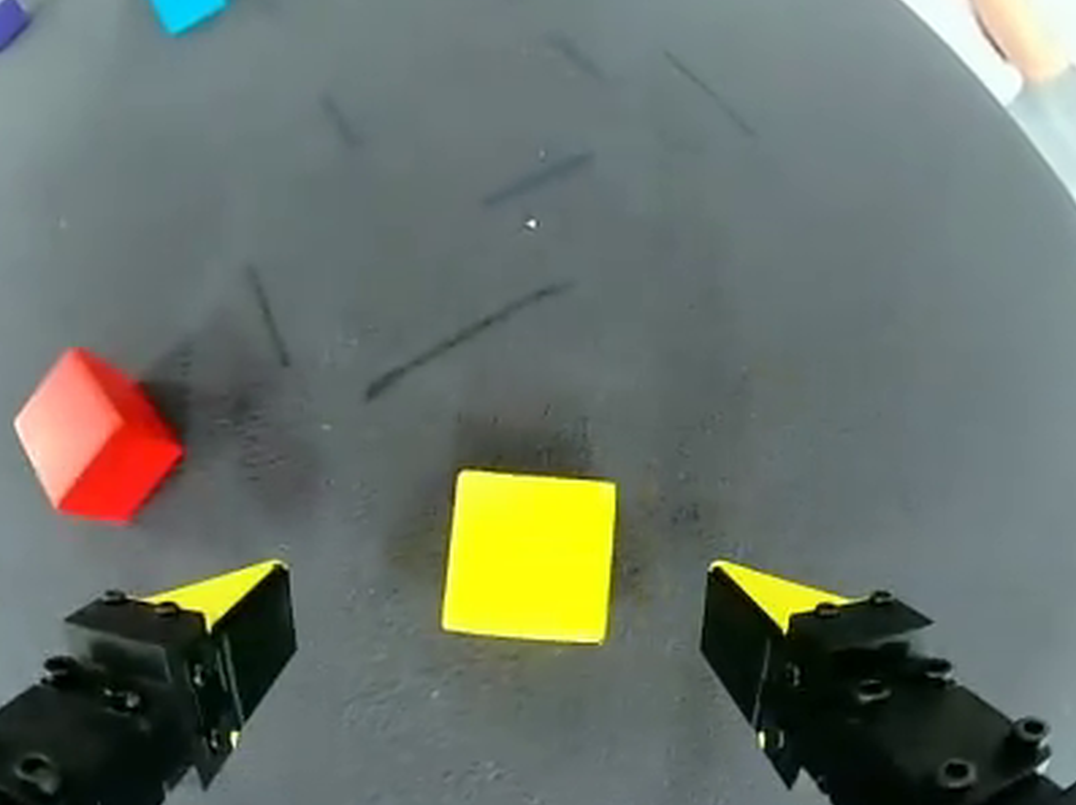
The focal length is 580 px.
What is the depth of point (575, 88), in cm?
17.4
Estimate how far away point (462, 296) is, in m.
0.148
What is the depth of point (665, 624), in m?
0.121
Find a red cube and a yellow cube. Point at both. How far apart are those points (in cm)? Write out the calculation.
Red cube: at (101, 445), depth ≈ 10.3 cm
Yellow cube: at (535, 538), depth ≈ 9.9 cm
Gap in the image plane ≈ 9.7 cm
Depth gap = 10.3 − 9.9 = 0.4 cm
Total distance = √(gap in the image plane² + depth gap²) = √(9.7² + 0.4²) = 9.7 cm
